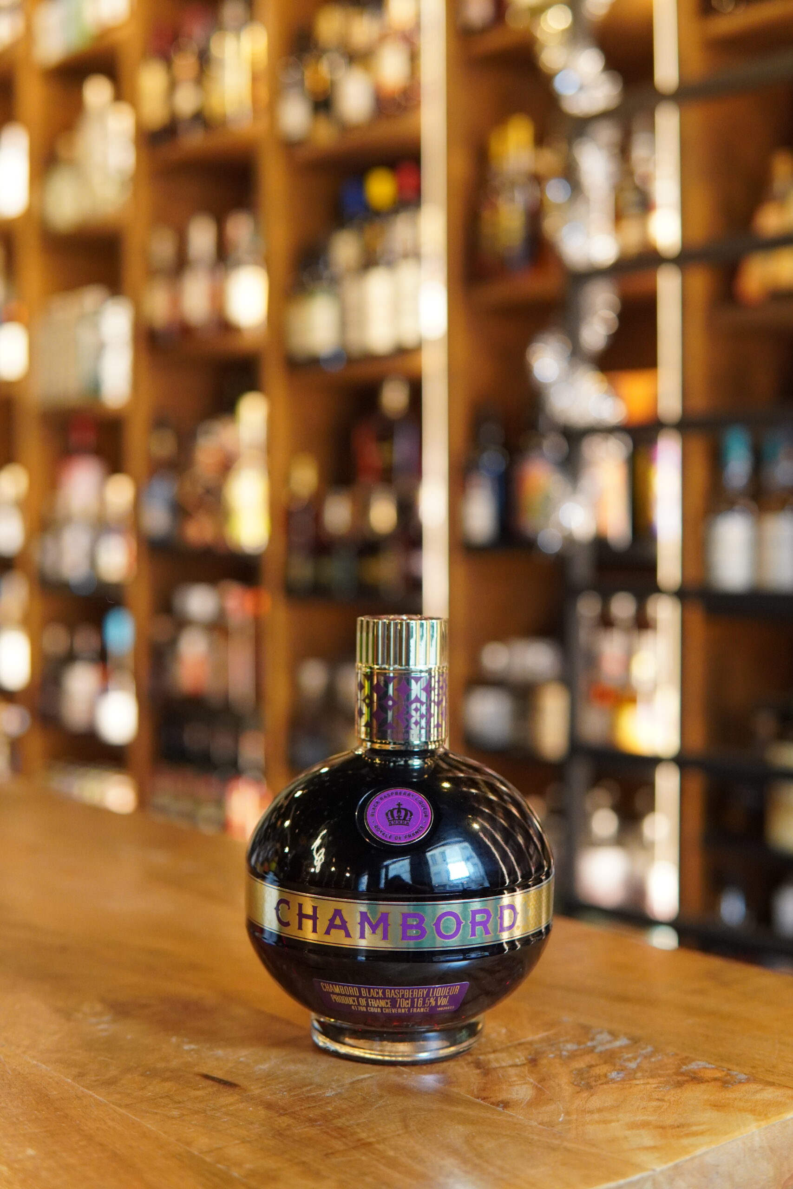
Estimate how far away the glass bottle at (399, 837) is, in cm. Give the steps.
Edges: (396, 613), (396, 1063)
Physical span: about 18.0 cm
Span in the image = 1063 - 613 = 450 px
Focal length: about 1480 px
Depth = focal length * physical span / span in the image = 1480 * 18.0 / 450 = 59.2 cm
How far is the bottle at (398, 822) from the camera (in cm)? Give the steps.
Edges: (398, 614), (398, 1062)
Physical span: about 17.9 cm
Span in the image = 1062 - 614 = 448 px
Depth = focal length * physical span / span in the image = 1480 * 17.9 / 448 = 59.1 cm
